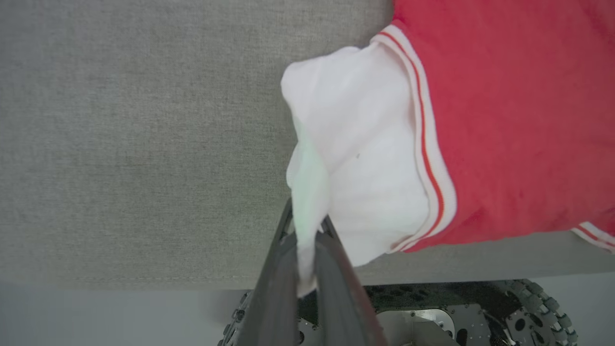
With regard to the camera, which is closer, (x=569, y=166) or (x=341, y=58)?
(x=341, y=58)

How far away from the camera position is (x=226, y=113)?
0.153m

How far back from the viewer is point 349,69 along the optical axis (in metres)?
0.127

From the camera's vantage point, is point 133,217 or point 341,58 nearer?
point 341,58

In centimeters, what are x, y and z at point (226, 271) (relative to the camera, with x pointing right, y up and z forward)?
(-5.9, -7.7, 17.2)

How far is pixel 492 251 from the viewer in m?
0.199

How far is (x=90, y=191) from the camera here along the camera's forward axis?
15.5 cm

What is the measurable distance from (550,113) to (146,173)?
285mm

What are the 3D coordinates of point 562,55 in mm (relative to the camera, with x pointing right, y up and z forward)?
(185, 80, 158)

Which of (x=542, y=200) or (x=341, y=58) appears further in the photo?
(x=542, y=200)

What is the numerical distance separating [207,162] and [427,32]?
163 mm

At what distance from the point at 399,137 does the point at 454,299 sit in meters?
0.457

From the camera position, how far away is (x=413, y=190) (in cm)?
13.5

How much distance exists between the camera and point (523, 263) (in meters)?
0.207

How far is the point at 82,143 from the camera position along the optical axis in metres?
0.151

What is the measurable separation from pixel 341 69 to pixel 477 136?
103 millimetres

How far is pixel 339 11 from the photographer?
0.492 ft

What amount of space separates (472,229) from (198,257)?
0.646 ft

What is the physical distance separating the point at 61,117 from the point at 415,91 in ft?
0.742

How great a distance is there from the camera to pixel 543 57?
0.511 feet

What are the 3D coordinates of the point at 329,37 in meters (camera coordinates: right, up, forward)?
(0.015, 0.083, 0.151)
